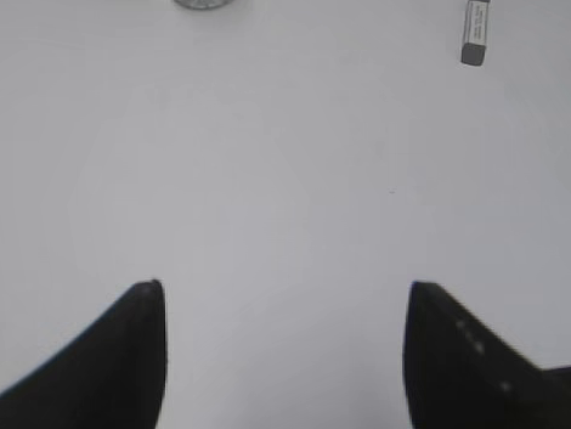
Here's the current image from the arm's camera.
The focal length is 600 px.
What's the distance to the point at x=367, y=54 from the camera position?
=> 43.4 cm.
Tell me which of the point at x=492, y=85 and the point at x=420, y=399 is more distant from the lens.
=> The point at x=492, y=85.
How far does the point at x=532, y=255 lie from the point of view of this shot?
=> 36.5 cm.
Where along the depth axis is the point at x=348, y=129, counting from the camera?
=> 40.3 cm.
